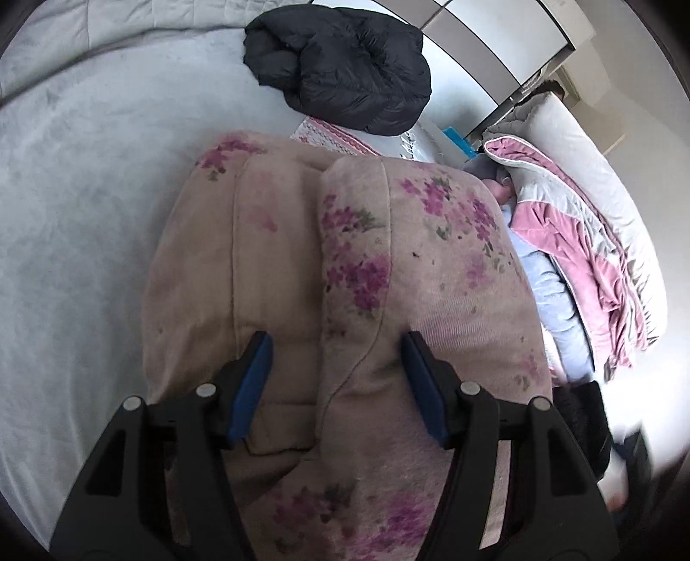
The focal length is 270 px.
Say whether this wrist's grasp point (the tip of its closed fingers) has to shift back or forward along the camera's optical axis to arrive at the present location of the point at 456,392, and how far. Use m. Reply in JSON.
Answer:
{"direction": "back", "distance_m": 0.055}

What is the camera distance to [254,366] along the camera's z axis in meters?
0.089

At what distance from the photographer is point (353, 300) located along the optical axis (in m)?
0.119

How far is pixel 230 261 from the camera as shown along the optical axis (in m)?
0.114

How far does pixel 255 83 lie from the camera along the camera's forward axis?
1.186 ft

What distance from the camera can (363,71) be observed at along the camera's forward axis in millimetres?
370

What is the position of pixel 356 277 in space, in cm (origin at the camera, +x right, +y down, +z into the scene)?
(0.8, 0.0, 12.1)

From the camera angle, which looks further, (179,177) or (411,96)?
(411,96)

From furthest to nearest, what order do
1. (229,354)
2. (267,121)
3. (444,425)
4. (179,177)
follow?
(267,121)
(179,177)
(229,354)
(444,425)

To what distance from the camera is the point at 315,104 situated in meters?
0.389

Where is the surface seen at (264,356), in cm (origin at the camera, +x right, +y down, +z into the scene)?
(-3.0, 3.1, 9.9)

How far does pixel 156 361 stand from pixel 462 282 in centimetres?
14.8

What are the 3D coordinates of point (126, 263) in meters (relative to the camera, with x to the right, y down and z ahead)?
(-0.151, -0.011, 0.143)

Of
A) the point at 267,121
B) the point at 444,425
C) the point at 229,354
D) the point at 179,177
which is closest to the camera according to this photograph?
the point at 444,425

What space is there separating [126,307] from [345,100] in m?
0.449

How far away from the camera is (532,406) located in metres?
0.062

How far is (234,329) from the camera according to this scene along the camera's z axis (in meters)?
0.106

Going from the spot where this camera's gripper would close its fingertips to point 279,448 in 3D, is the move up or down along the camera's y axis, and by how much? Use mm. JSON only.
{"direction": "down", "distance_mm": 37}

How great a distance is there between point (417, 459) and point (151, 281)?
13.3 centimetres

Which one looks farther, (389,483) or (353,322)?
(353,322)

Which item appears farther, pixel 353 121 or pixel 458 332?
pixel 353 121

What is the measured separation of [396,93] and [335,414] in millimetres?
544

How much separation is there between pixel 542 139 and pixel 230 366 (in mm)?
663

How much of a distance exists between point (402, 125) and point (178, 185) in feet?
1.589

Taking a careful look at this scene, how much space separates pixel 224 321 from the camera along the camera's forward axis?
104 mm

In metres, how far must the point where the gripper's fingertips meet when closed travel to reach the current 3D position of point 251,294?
0.051

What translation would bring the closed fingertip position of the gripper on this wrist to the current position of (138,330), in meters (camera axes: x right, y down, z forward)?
(-0.129, -0.001, 0.003)
